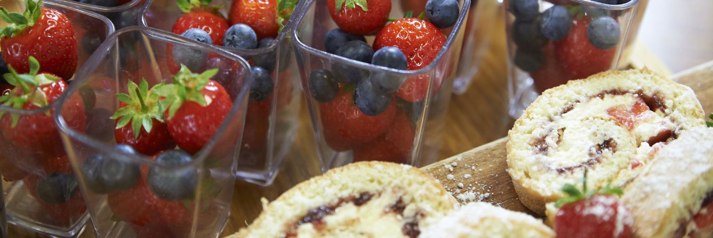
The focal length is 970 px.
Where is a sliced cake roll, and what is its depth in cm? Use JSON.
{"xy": [595, 132], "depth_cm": 42.0}
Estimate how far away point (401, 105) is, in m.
0.405
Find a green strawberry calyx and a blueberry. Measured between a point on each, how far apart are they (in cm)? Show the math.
Green strawberry calyx: at (584, 192), depth ≈ 36.6 cm
Blueberry: at (172, 175), depth ≈ 35.8 cm
Difference across the image ≈ 15.4 cm
Depth difference = 36.6 - 35.8 = 0.8 cm
Distance = √(difference across the image² + depth difference²) = √(15.4² + 0.8²) = 15.4 cm
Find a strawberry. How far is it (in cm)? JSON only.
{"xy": [194, 107], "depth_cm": 37.0}
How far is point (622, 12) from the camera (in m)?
0.436
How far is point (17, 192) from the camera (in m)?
0.434
